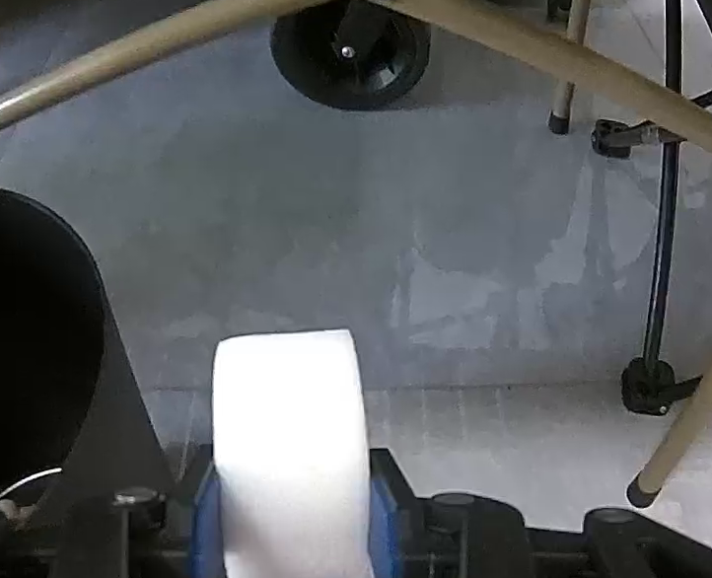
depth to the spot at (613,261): 0.65 metres
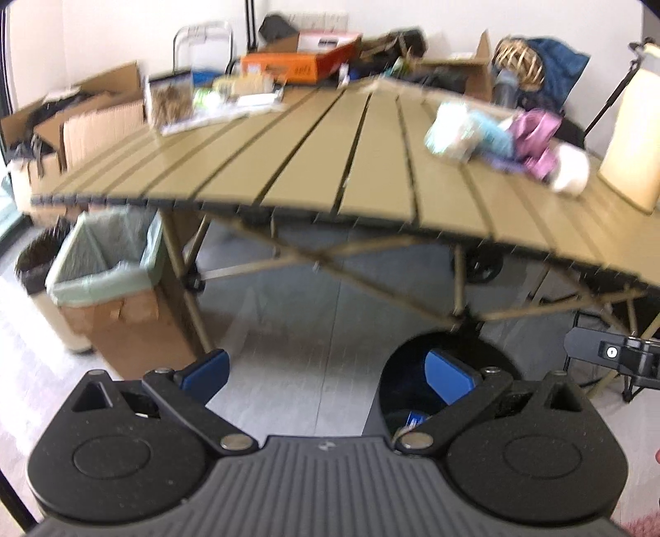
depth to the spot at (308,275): 0.88 metres
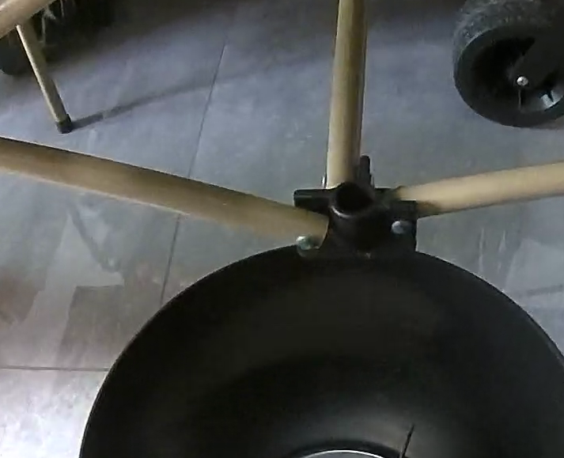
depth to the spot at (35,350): 0.57 metres
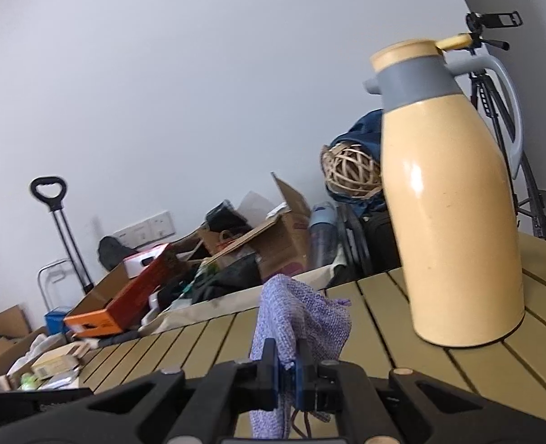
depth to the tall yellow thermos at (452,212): 0.27 metres
